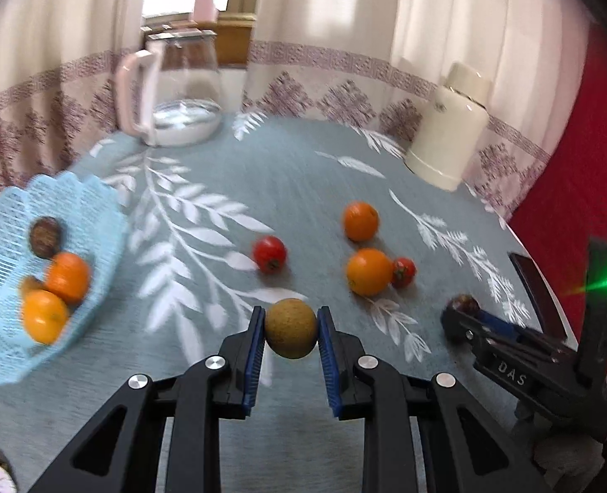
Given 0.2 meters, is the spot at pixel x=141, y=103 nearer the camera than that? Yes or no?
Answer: No.
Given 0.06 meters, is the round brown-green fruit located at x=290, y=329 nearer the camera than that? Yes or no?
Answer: No.
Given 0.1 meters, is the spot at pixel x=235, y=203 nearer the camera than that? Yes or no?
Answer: No.
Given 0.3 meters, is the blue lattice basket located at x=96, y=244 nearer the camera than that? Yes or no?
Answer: Yes.
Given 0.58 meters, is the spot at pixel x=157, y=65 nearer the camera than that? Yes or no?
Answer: Yes.
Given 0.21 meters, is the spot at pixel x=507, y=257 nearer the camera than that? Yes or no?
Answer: No.
